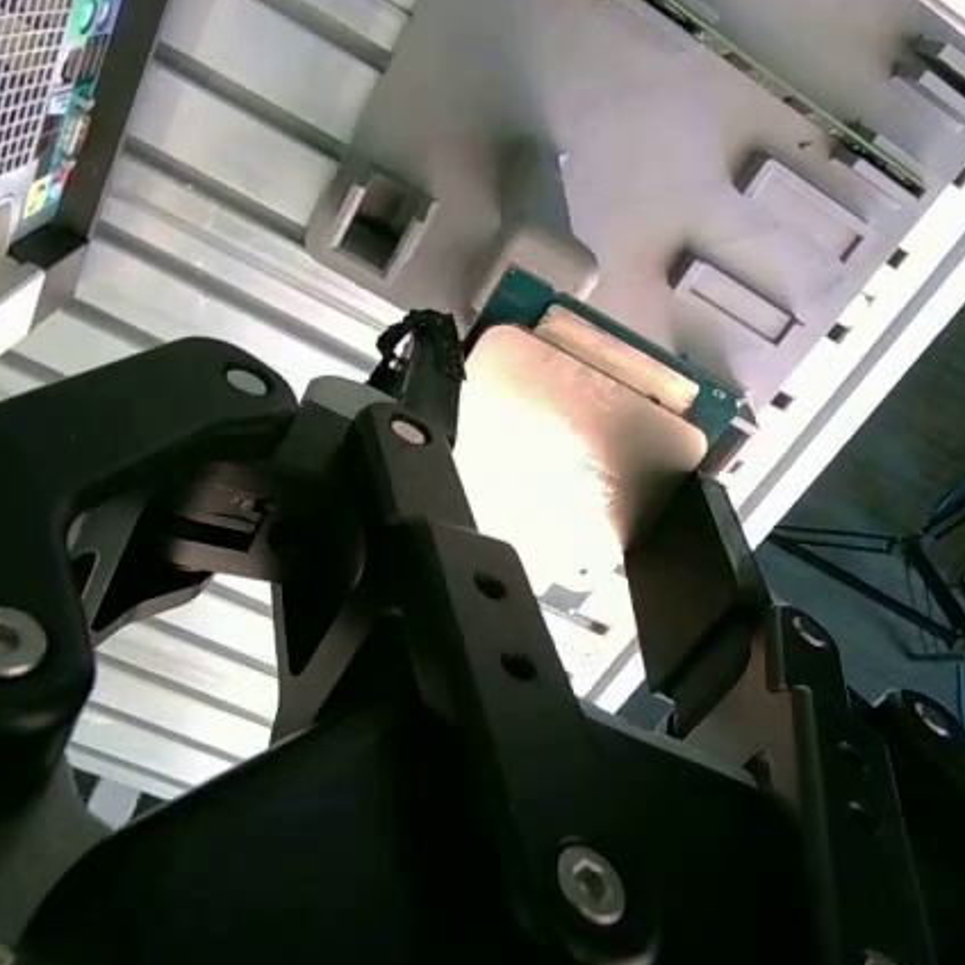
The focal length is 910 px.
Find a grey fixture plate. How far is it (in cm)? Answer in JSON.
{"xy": [690, 167], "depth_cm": 36.6}
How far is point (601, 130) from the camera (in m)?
0.359
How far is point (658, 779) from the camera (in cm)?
8.8
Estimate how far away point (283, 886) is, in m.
0.062
